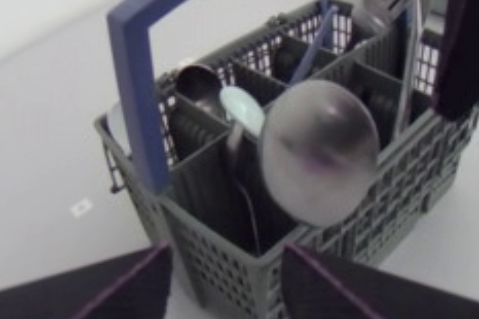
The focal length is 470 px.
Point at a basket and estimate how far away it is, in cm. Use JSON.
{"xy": [194, 196], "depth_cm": 24.5}
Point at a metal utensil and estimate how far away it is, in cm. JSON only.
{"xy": [317, 134], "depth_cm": 15.1}
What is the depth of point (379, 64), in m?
0.33
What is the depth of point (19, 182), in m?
0.43
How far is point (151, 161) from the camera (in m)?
0.21
